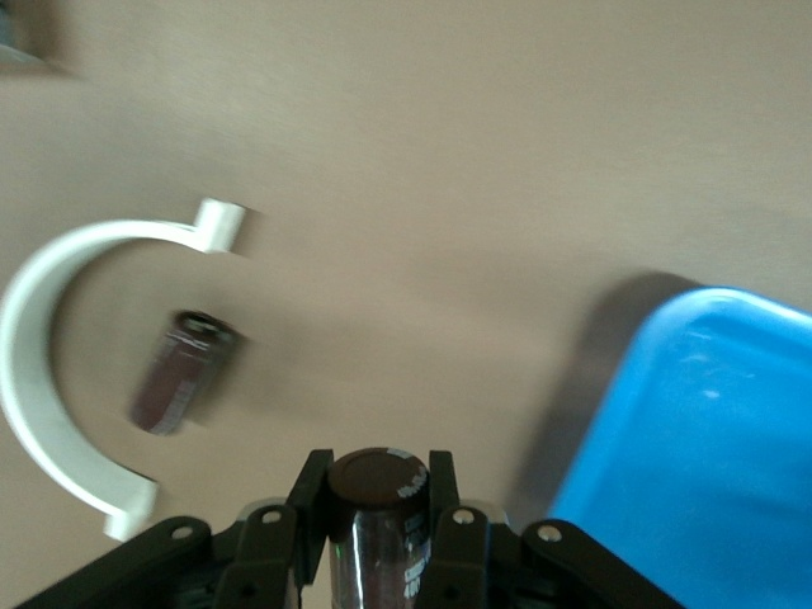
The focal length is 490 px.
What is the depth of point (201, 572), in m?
0.106
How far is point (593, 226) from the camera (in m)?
0.246
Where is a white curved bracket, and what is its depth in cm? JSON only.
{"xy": [105, 485], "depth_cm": 27.4}
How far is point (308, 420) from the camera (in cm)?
27.7
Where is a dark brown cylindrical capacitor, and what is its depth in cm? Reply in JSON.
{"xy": [198, 341], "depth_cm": 24.1}
